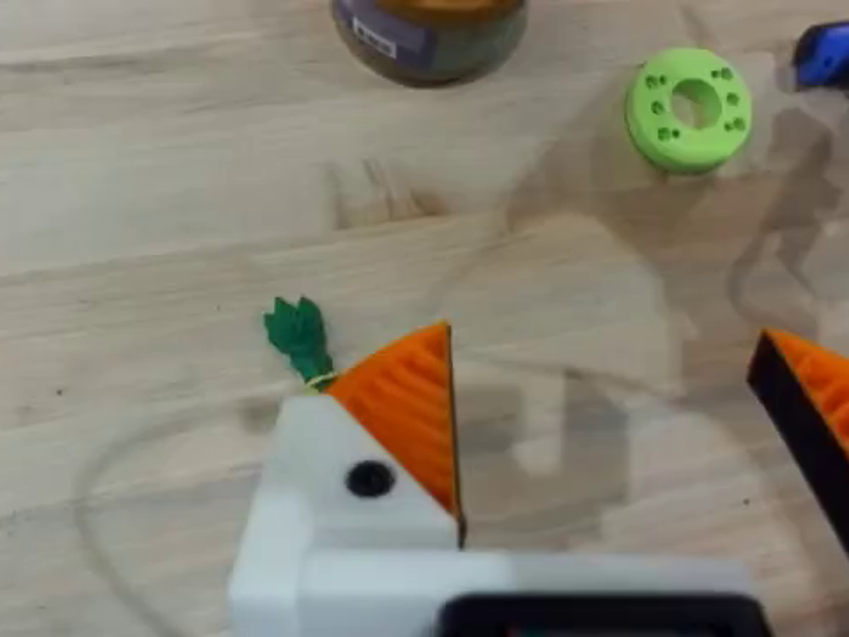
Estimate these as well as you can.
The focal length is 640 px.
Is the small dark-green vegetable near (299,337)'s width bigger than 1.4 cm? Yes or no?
yes
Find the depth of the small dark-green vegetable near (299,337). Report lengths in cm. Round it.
39 cm from the camera.
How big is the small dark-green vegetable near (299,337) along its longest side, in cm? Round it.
Maybe 5 cm.
